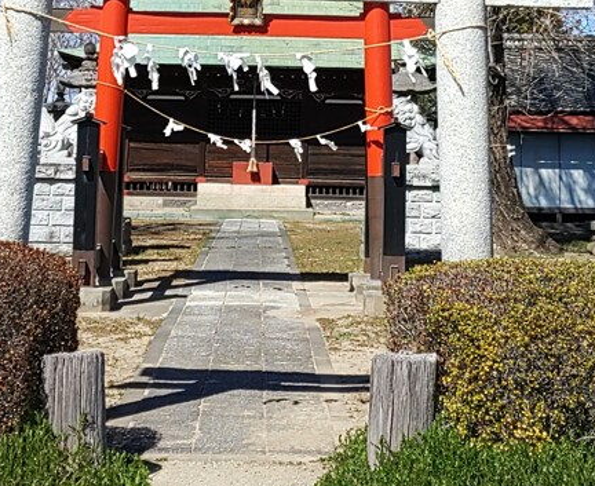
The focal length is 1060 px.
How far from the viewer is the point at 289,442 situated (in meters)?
6.43

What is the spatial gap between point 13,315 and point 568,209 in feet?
77.5

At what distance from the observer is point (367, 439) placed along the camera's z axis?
18.2 ft

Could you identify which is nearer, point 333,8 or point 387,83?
point 387,83

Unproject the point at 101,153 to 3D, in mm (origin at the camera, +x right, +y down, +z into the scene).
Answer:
(-2317, -1067, 12608)

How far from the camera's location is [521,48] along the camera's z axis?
841 inches

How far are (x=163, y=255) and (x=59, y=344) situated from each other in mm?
11922

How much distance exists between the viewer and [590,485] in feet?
16.0

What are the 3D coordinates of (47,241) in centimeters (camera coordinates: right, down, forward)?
(-389, -4, 1675)

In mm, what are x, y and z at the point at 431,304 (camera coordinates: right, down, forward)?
(679, 309, 5361)

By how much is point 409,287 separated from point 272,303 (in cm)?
669

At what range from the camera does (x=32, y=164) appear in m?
6.87

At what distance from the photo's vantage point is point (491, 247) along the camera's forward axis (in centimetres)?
684

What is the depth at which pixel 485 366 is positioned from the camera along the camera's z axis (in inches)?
201

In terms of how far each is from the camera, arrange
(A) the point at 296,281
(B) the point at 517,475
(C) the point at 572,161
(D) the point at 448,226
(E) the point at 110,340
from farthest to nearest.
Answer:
1. (C) the point at 572,161
2. (A) the point at 296,281
3. (E) the point at 110,340
4. (D) the point at 448,226
5. (B) the point at 517,475

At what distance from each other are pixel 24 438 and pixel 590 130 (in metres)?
23.6

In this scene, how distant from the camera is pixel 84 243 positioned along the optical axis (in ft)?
39.7

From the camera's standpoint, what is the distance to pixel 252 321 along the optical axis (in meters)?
11.0

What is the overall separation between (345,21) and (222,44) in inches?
168

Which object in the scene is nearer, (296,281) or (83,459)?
(83,459)

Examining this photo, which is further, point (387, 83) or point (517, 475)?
point (387, 83)

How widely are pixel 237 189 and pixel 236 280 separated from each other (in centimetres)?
1273

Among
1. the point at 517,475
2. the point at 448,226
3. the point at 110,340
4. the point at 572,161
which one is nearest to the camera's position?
the point at 517,475
